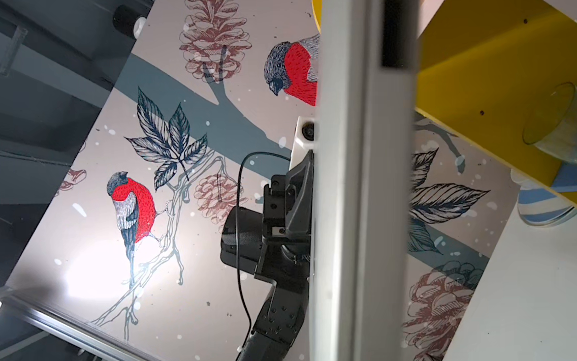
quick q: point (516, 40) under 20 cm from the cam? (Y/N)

N

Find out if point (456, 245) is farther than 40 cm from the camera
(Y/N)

Y

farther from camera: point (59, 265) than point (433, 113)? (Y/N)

Y

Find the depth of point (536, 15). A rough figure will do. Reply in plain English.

The distance between the lens and point (536, 15) is 43 cm.

